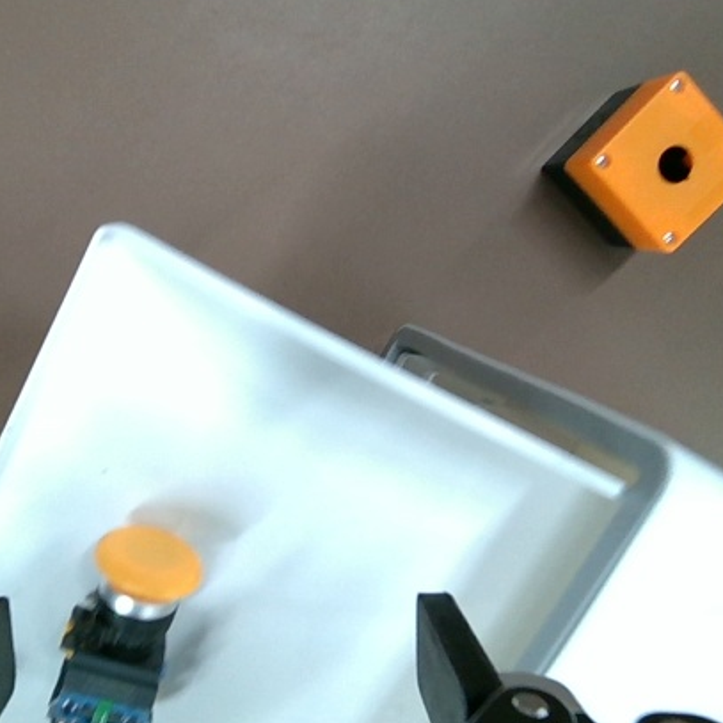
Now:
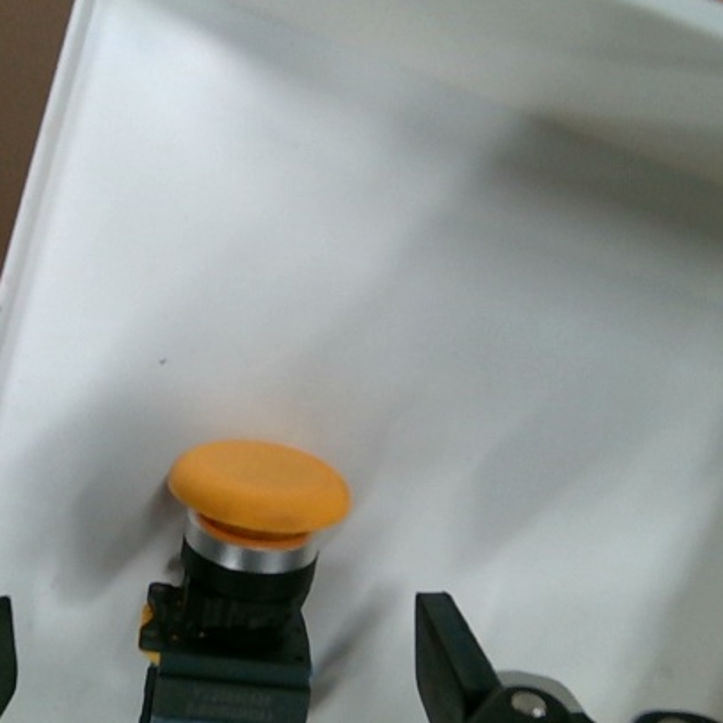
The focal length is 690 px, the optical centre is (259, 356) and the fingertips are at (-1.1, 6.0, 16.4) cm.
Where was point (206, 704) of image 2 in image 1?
[95, 686]
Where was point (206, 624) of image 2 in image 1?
[102, 641]
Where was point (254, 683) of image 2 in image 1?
[126, 678]
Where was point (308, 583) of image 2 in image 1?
[168, 624]
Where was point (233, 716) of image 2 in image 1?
[110, 696]
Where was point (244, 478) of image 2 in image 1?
[139, 559]
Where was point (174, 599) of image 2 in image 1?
[87, 619]
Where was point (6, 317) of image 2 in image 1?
[11, 434]
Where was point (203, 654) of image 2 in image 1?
[98, 656]
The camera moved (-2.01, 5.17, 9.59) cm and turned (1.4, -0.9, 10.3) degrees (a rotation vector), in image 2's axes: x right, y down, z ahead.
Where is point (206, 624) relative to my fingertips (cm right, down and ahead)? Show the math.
In image 1: (102, 641)
Lens distortion: too large to triangulate
Estimated depth ≈ 16.3 cm
Right of the camera = (x − centre x) × depth / focal length = (206 − 259) × 16.3 / 690 = -1.3 cm
Down from the camera = (y − centre y) × depth / focal length = (624 − 356) × 16.3 / 690 = 6.3 cm
Offset = (right, down, depth) − fingertips = (-1.3, 6.3, 16.3) − (-1.1, 6.0, 16.4) = (-0.2, 0.3, -0.1) cm
If I closed now, would that point be between the fingertips? yes
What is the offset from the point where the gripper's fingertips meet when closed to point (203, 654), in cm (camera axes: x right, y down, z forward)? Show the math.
In image 1: (98, 656)
Lens distortion: too large to triangulate
Estimated depth ≈ 15.7 cm
Right of the camera = (x − centre x) × depth / focal length = (203 − 259) × 15.7 / 690 = -1.3 cm
Down from the camera = (y − centre y) × depth / focal length = (654 − 356) × 15.7 / 690 = 6.8 cm
Offset = (right, down, depth) − fingertips = (-1.3, 6.8, 15.7) − (-1.1, 6.0, 16.4) = (-0.2, 0.8, -0.7) cm
If I closed now, would that point be between the fingertips? yes
